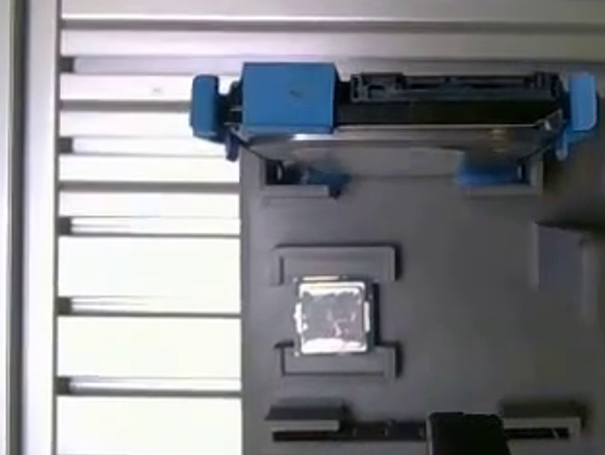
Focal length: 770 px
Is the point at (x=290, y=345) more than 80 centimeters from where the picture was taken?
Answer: No
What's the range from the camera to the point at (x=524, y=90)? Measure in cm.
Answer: 21.4
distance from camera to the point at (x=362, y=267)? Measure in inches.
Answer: 14.2
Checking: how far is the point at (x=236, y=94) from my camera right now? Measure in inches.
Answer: 8.9
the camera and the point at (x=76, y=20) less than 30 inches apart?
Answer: Yes
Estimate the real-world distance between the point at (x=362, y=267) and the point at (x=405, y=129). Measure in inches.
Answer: 5.8
